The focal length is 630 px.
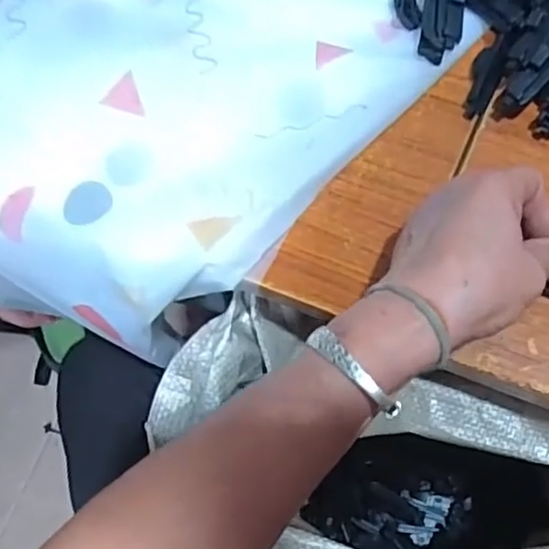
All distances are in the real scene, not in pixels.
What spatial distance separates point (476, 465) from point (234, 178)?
408 mm

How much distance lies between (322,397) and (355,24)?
28.3cm

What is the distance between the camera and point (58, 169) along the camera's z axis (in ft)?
1.495

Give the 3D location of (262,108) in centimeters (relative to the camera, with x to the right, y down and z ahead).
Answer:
(-0.2, -9.9, 42.6)

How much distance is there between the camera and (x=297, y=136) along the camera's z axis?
41.9 cm

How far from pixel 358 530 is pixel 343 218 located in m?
0.381

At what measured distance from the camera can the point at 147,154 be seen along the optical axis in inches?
17.19

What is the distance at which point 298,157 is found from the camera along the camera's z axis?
41.2cm

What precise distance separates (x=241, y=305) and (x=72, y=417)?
0.192m

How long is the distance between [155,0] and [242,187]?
0.134 metres

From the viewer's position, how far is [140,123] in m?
0.441

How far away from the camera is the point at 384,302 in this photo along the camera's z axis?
27.9 cm

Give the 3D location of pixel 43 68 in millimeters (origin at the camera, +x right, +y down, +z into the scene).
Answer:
(-135, -120, 457)

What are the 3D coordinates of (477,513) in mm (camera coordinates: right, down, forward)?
(211, 248, 601)

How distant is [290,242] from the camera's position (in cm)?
41.3

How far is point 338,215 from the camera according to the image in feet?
1.350

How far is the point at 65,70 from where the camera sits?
451mm
